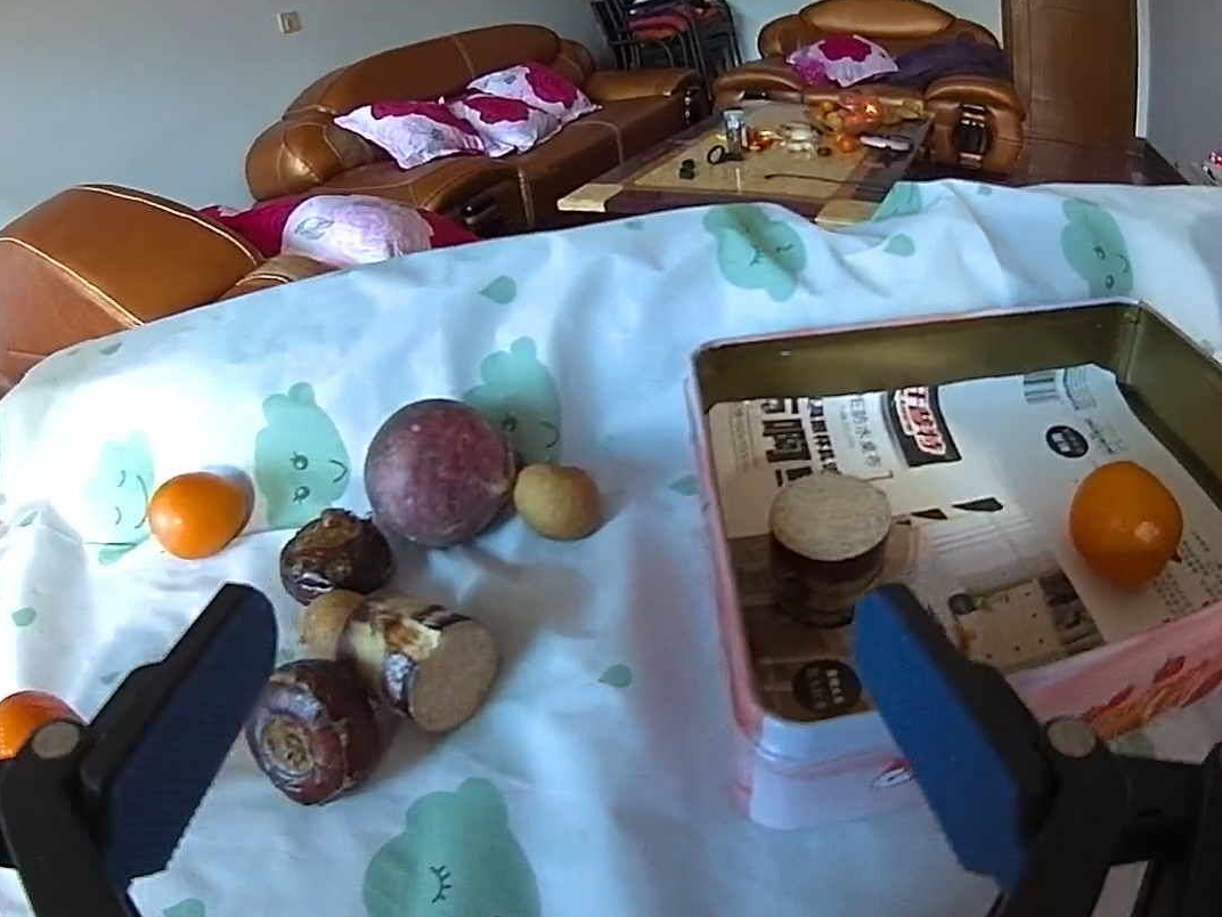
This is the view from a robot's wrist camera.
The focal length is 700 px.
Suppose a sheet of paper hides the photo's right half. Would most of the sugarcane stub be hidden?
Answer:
yes
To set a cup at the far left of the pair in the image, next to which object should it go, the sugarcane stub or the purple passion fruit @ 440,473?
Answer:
the purple passion fruit
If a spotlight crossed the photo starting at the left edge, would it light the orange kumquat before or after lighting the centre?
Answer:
after
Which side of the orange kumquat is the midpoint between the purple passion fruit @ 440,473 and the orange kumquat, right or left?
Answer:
left
